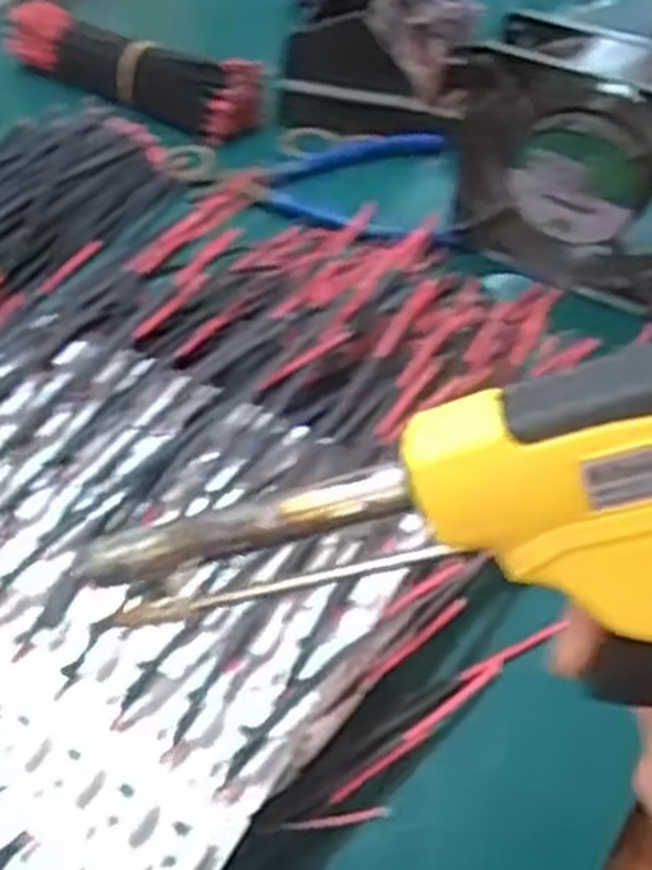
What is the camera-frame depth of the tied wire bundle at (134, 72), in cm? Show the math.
Edges: (5, 34), (263, 116)
Physical span parallel to the image plane ≈ 17.8 cm
Apparent span = √((263 − 5)² + (116 − 34)²) = 271 px
Focal length ≈ 1030 px
Distance = focal length × physical span / apparent span = 1030 × 17.8 / 271 = 67.7 cm
